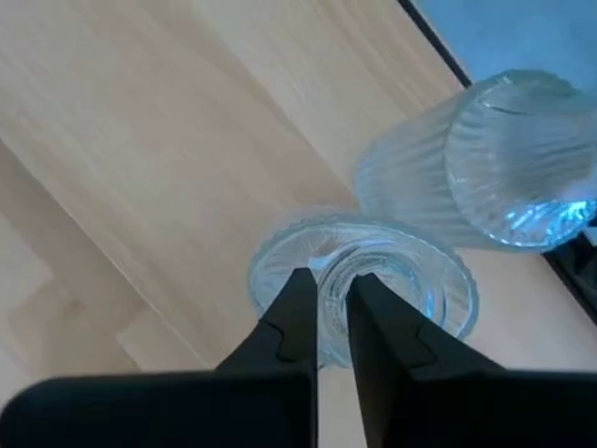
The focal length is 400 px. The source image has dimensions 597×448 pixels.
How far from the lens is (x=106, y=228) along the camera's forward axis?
0.187 meters

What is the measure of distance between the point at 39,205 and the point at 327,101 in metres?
0.169

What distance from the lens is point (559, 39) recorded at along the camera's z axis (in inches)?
45.42

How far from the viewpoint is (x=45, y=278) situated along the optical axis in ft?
0.729

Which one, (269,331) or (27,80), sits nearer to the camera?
(269,331)

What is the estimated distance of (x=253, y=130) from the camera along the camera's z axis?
19.9 centimetres

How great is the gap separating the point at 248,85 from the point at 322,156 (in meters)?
0.051

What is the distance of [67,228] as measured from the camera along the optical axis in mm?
224

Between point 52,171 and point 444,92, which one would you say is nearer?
point 52,171

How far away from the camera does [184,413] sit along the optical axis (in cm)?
3.6

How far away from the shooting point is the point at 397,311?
80mm

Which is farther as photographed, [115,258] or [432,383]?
[115,258]

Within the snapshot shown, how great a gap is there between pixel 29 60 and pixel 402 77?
0.181 metres

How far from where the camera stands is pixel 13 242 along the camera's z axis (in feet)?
0.720

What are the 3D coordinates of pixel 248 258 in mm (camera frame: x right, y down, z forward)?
(-25, 17, 198)

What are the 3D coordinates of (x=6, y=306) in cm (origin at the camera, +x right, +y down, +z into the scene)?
(-16.2, 4.6, 21.8)

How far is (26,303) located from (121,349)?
5.8 centimetres
